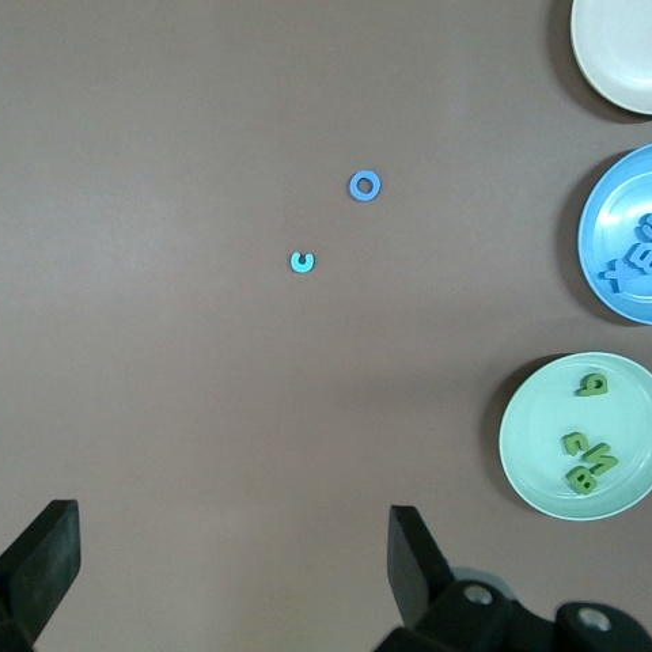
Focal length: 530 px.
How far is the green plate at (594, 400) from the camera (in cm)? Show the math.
Real size ≈ 19.6 cm
Opposite edges: (587, 353), (587, 519)
Apparent size = 519 − 353 = 166 px
Depth = focal length × real size ÷ apparent size = 530 × 19.6 ÷ 166 = 62.6 cm
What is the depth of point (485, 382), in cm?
61.2
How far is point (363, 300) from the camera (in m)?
0.603
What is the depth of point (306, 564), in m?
0.646
